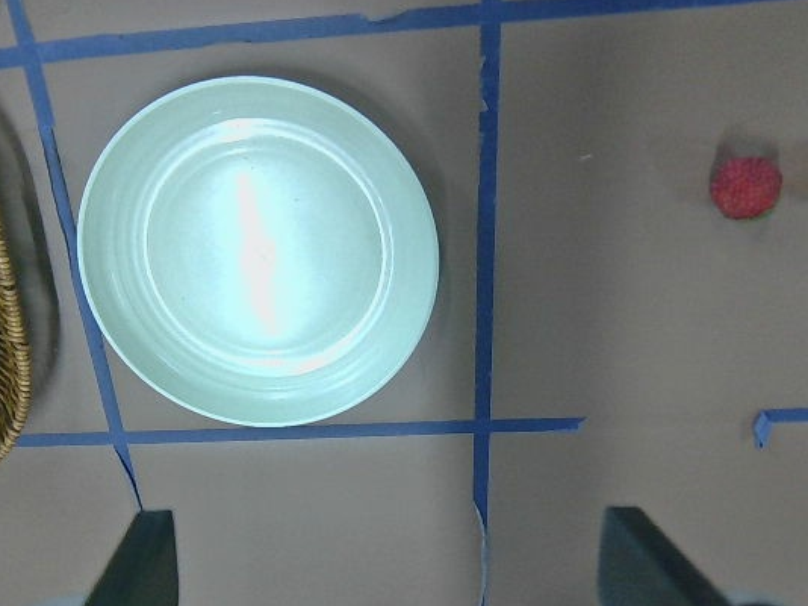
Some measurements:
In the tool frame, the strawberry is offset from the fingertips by 18.6 cm to the right, 7.9 cm up and 21.4 cm forward.
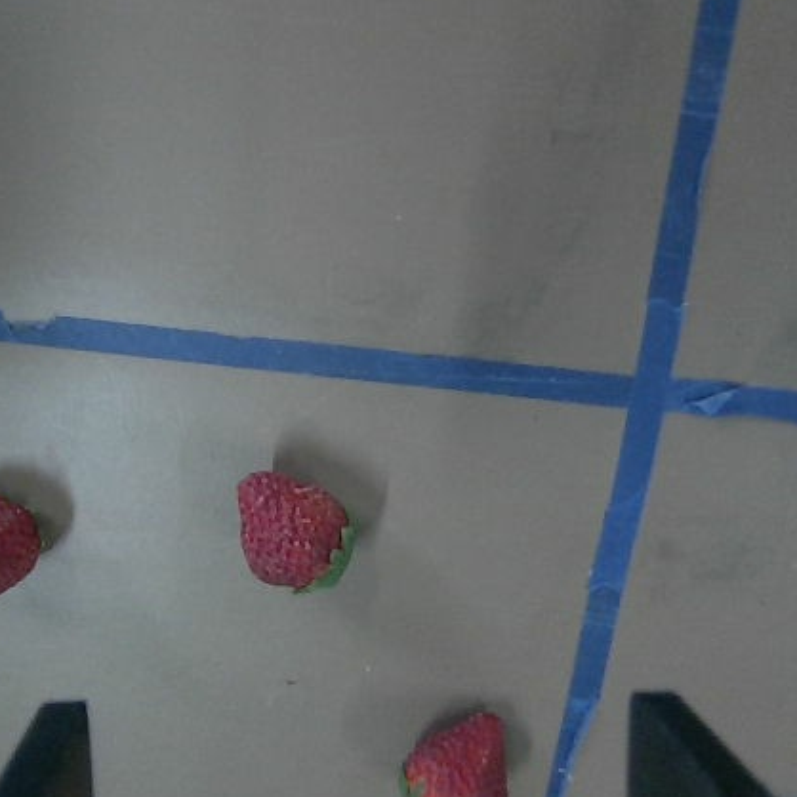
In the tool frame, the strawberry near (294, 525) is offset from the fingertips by 1.1 cm to the left, 1.5 cm up and 8.4 cm forward.
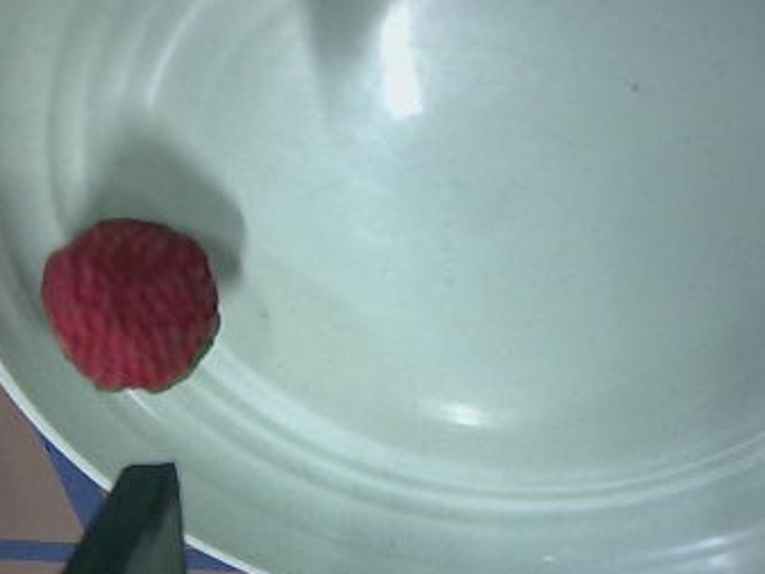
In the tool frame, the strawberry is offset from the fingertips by 6.6 cm to the left, 1.9 cm up and 3.8 cm forward.
